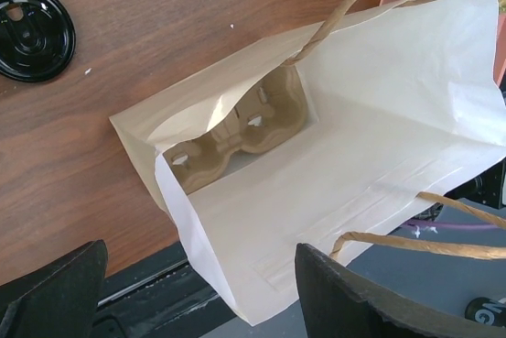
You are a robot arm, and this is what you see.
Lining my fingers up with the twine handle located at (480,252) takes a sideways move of 100 mm right.
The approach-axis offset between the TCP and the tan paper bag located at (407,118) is 154 mm.
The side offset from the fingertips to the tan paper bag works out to 165 mm right.
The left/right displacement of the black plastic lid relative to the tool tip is 182 mm left.
